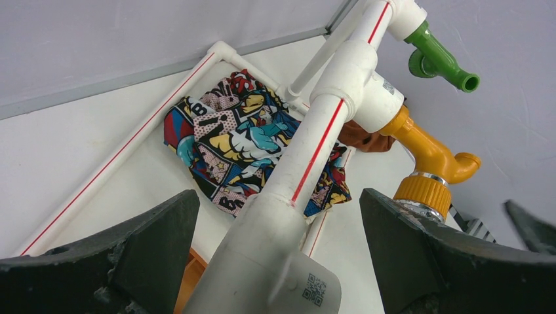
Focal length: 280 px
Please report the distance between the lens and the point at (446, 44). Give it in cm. 68.9
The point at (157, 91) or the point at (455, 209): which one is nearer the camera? point at (157, 91)
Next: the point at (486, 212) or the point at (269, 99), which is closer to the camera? point at (269, 99)
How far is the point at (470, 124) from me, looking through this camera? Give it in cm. 72.5
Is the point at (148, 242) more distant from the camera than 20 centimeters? no
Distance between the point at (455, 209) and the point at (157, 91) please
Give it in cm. 87.3
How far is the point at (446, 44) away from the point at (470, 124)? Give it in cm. 21.2
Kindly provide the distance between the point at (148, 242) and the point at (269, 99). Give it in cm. 56.5
